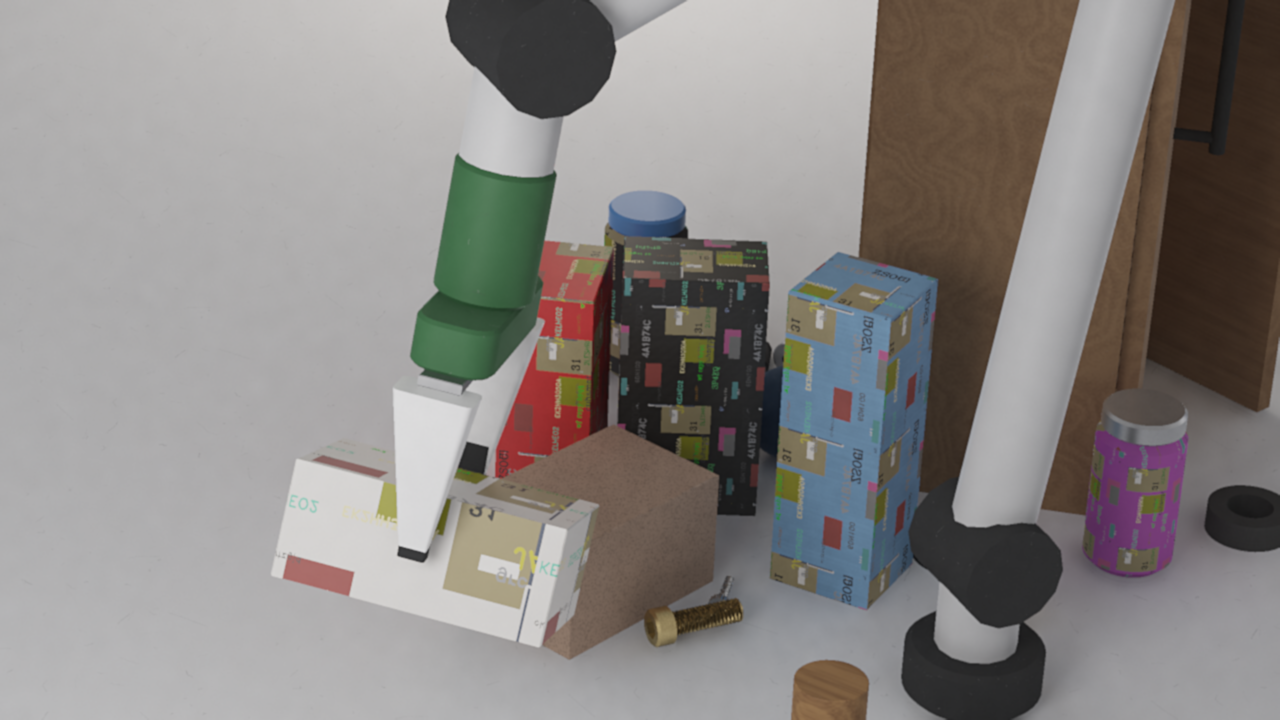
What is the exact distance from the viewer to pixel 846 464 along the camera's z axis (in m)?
1.97

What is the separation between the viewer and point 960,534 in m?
1.86

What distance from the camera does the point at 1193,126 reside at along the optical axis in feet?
7.32

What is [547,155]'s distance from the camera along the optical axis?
162.0 cm

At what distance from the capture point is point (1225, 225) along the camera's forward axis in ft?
7.33

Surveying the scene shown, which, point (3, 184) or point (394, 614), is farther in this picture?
point (3, 184)

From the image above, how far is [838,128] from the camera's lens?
2703 millimetres

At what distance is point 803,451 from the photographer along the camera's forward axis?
1.98 metres

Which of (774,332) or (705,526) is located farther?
(774,332)

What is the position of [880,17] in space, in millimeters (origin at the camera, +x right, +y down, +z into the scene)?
(155, -221, 1996)

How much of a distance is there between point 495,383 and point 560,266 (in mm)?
336

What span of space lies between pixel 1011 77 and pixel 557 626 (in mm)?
524

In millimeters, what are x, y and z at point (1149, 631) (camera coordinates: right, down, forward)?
(329, 175, 1998)

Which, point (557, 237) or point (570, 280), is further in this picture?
point (557, 237)

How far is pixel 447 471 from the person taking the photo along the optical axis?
161.7 centimetres

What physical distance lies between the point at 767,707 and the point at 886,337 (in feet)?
0.79

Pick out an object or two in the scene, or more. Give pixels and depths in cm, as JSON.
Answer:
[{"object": "bolt", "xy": [689, 620], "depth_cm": 196.1}]

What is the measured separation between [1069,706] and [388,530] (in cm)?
49.0
